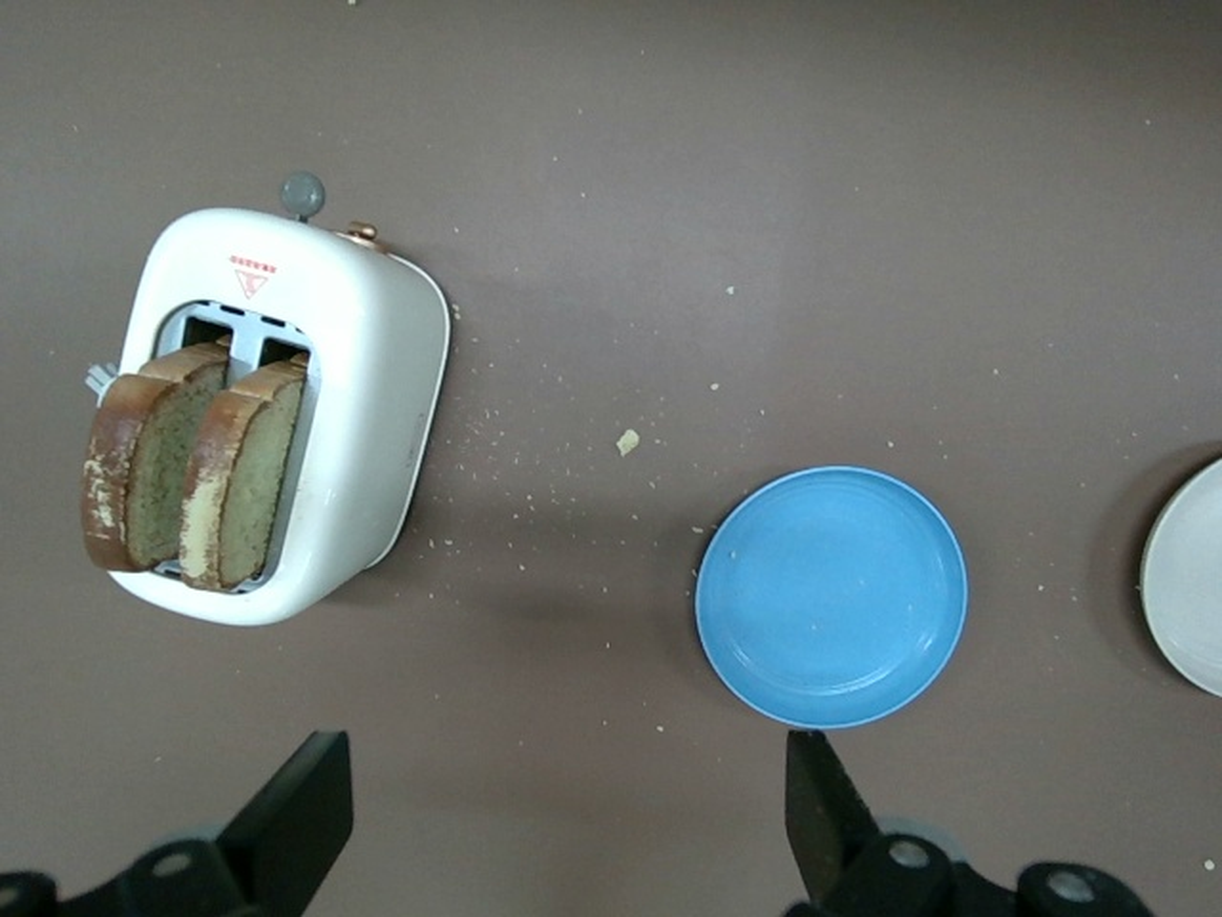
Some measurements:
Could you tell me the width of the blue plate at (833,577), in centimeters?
Roughly 19.5 cm
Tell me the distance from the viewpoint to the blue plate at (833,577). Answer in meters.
Roughly 0.552 m
